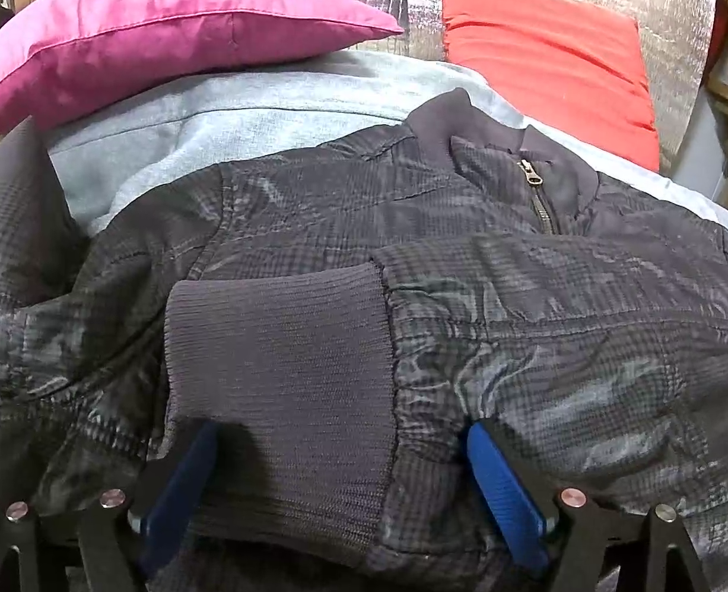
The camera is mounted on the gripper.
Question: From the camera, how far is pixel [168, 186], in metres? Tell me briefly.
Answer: Looking through the camera, pixel [168, 186] is about 0.195 m away.

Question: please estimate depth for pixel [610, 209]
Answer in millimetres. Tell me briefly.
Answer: Measured from the camera, pixel [610, 209] is 208 mm away.

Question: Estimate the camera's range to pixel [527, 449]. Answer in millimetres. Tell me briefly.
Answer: Looking through the camera, pixel [527, 449] is about 100 mm away.

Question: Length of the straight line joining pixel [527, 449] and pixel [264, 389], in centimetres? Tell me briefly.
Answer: Pixel [527, 449] and pixel [264, 389] sit about 8.6 cm from each other.

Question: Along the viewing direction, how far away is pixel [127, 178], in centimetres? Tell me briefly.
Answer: From where the picture was taken, pixel [127, 178] is about 24.7 cm away.

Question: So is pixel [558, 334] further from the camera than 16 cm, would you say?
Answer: No.

